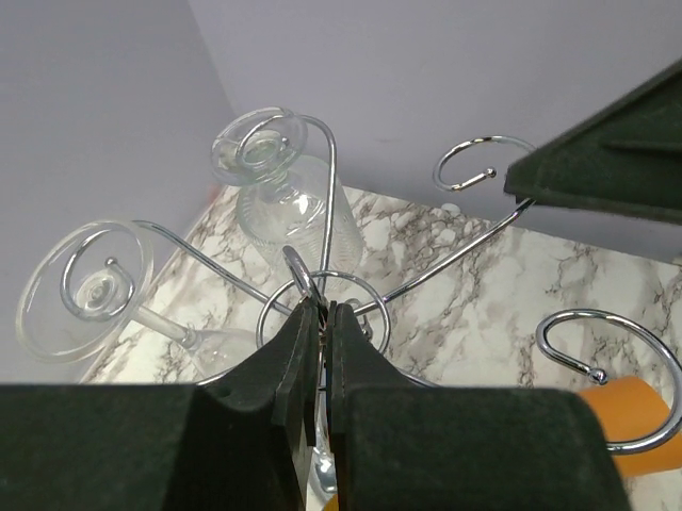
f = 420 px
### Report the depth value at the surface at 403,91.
Estimated at 51.6 cm.

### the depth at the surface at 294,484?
7.3 cm from the camera.

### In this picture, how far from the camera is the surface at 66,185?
That's 46.2 cm.

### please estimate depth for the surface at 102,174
I'd estimate 49.9 cm.

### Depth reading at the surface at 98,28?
Maybe 44.4 cm.

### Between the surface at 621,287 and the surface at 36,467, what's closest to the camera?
The surface at 36,467, I think.

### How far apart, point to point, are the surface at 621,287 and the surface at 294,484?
55.5 cm

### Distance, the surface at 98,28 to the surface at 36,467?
roughly 54.8 cm

